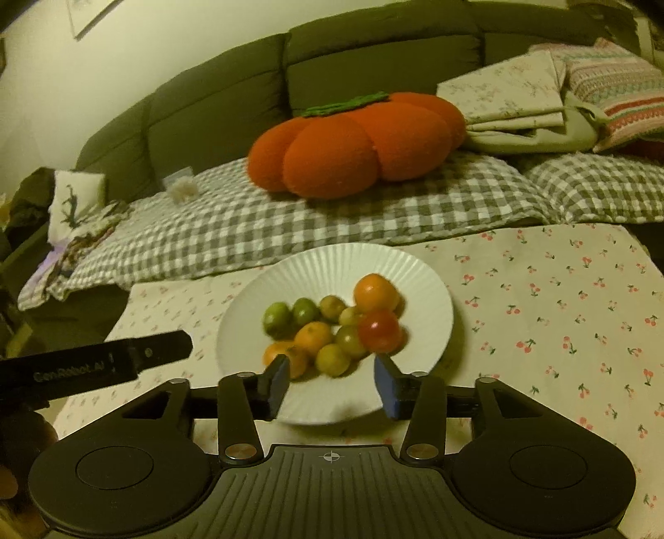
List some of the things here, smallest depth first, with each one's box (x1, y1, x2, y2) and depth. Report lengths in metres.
- red tomato: [358, 310, 403, 353]; 0.234 m
- orange fruit: [262, 341, 309, 380]; 0.238 m
- green fruit: [315, 344, 351, 377]; 0.241 m
- green fruit: [335, 326, 368, 359]; 0.259 m
- orange fruit: [294, 321, 333, 358]; 0.260 m
- orange fruit: [354, 273, 400, 313]; 0.262 m
- green fruit: [339, 306, 360, 326]; 0.278 m
- green fruit: [262, 302, 292, 340]; 0.278 m
- green fruit: [292, 298, 320, 327]; 0.287 m
- green fruit: [320, 295, 347, 324]; 0.293 m
- white plate: [217, 243, 453, 425]; 0.337 m
- folded floral fabric: [437, 51, 563, 126]; 0.406 m
- green sofa: [0, 0, 610, 350]; 0.836 m

